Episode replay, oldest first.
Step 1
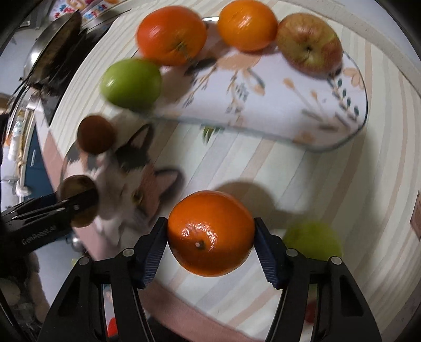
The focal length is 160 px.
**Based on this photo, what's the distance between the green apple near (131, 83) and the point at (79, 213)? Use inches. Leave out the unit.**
5.0

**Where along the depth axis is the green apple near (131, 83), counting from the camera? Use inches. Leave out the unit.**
4.2

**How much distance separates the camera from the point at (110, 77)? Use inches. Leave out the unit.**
4.1

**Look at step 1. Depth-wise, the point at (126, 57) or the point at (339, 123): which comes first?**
point at (339, 123)

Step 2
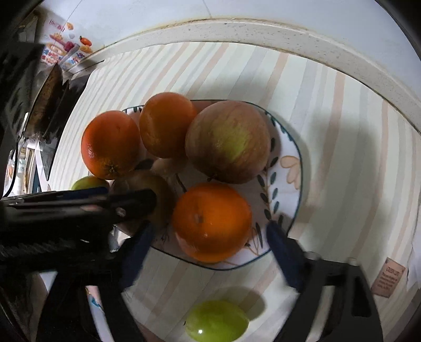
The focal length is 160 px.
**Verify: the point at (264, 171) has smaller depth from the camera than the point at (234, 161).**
no

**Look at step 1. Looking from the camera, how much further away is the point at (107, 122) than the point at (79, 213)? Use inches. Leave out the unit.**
1.7

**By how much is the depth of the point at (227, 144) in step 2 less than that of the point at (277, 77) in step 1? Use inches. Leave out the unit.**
1.1

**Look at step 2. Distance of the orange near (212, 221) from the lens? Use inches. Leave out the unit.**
4.0

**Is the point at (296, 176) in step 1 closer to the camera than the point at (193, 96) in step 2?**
yes

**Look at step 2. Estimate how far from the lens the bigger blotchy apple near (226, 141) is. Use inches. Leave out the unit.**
3.8

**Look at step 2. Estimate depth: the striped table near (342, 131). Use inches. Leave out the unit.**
5.0

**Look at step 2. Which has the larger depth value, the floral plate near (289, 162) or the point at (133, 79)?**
point at (133, 79)

